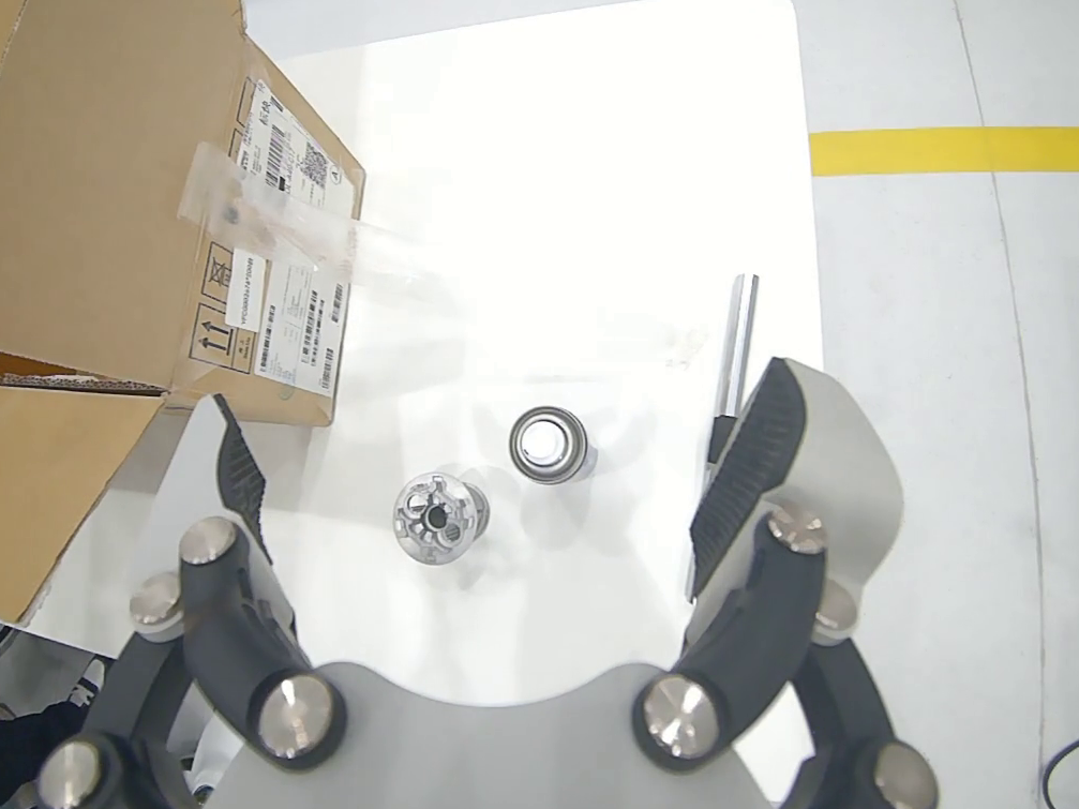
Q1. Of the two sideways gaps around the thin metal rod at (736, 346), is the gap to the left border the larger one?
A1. yes

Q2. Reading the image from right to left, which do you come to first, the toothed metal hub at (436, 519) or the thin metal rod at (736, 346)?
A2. the thin metal rod

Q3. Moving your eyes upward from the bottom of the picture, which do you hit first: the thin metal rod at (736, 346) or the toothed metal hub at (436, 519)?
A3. the toothed metal hub

